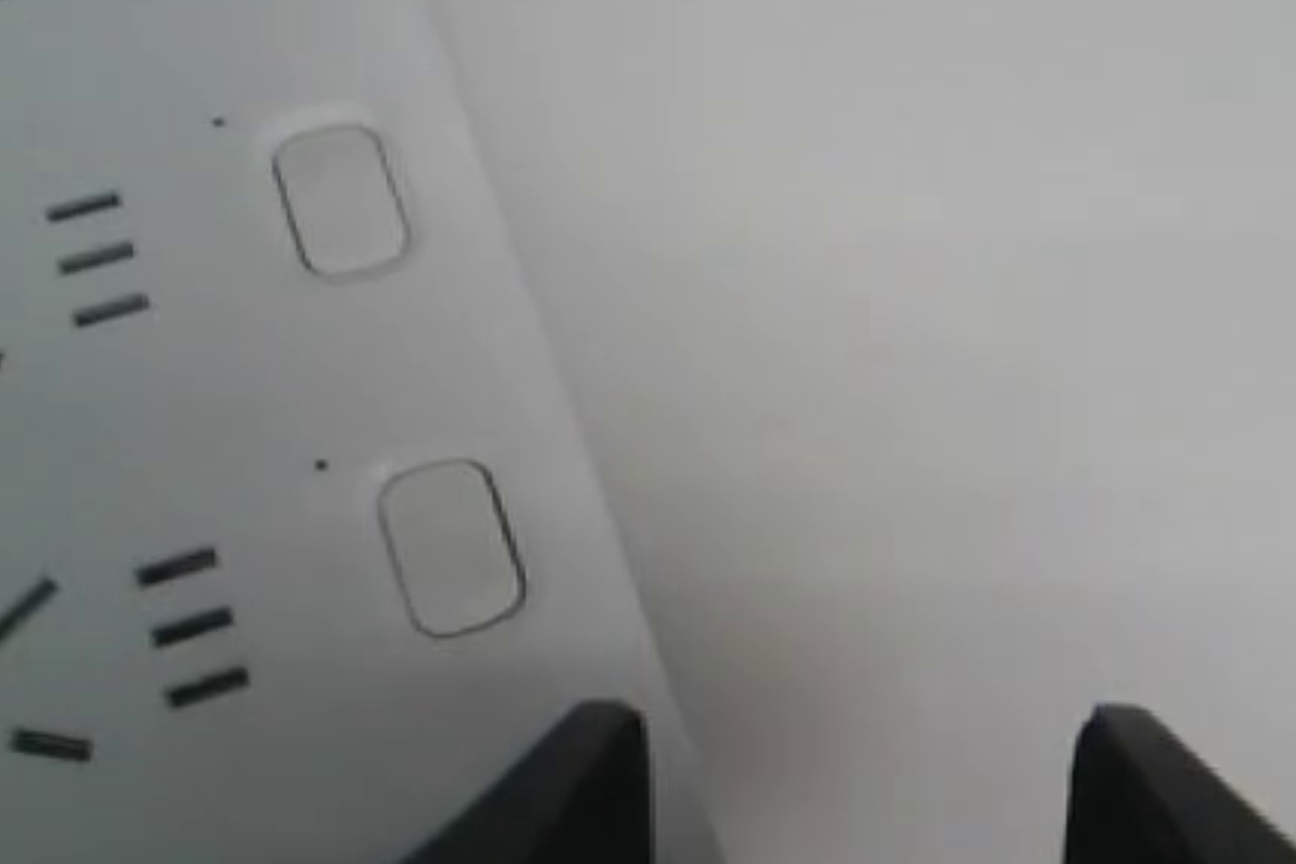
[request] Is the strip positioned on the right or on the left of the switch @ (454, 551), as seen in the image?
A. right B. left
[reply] B. left
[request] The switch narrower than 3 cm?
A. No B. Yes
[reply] B. Yes
